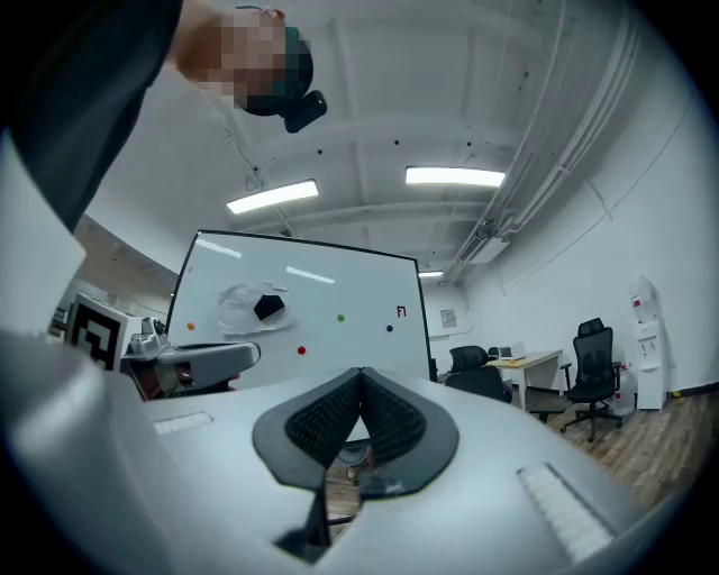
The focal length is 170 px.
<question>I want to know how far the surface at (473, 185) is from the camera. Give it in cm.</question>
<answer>237.0 centimeters</answer>
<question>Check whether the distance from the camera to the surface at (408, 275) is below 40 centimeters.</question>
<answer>No</answer>
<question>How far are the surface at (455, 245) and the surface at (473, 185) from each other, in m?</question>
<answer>1.698 meters</answer>
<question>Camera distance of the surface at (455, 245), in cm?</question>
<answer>385.1 centimeters</answer>
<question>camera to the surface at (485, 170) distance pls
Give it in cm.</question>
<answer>142.4 centimeters</answer>
